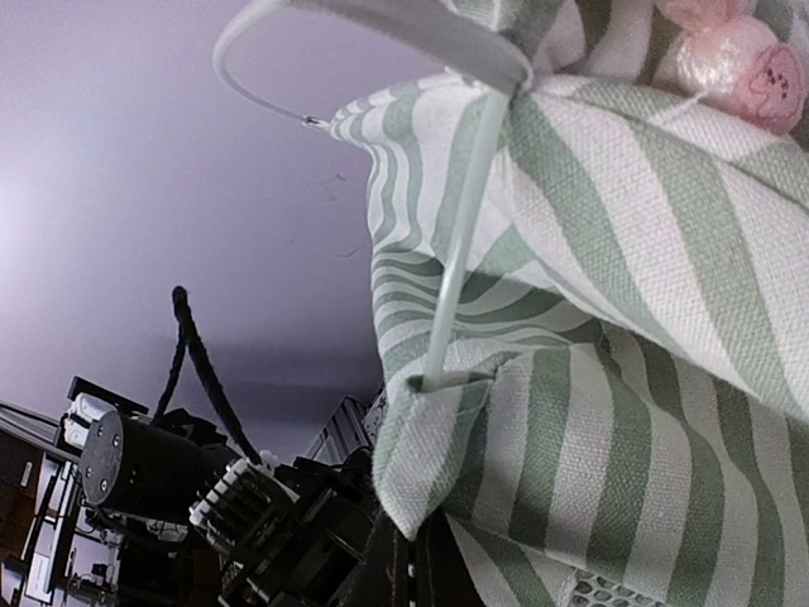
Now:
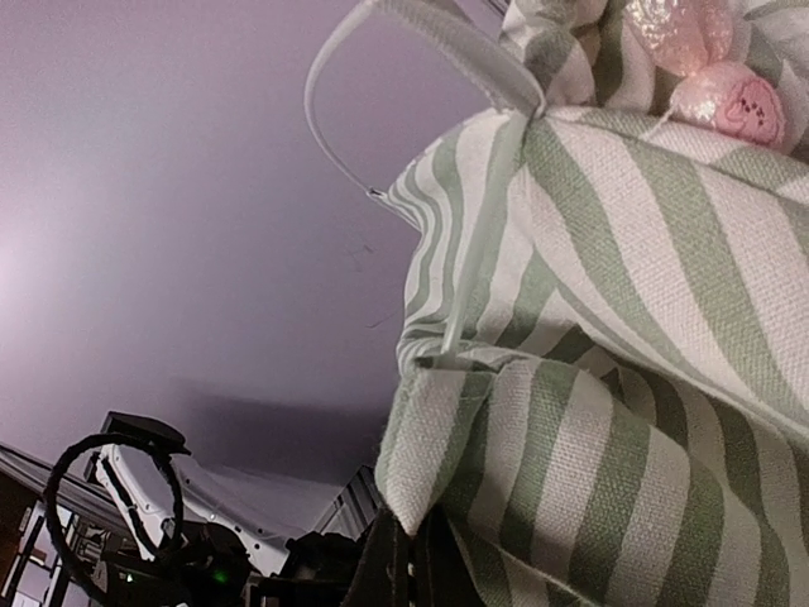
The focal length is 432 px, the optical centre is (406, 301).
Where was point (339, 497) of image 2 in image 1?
[324, 430]
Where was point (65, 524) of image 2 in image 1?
[65, 475]
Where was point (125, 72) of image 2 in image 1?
[89, 23]
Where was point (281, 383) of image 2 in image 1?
[260, 317]
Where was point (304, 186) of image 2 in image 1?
[272, 119]
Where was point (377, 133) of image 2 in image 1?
[346, 62]
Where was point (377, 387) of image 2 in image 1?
[357, 317]
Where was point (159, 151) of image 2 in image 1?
[127, 96]
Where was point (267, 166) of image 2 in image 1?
[235, 101]
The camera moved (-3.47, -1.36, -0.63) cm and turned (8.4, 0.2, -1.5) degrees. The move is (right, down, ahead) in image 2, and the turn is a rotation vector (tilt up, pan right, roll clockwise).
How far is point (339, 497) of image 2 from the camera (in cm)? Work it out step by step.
In image 1: (324, 430)
Lens distortion: too large to triangulate
Depth by eye ~ 67.8 cm
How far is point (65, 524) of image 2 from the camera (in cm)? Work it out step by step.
In image 1: (65, 475)
Lens distortion: too large to triangulate
Depth by eye ~ 57.6 cm
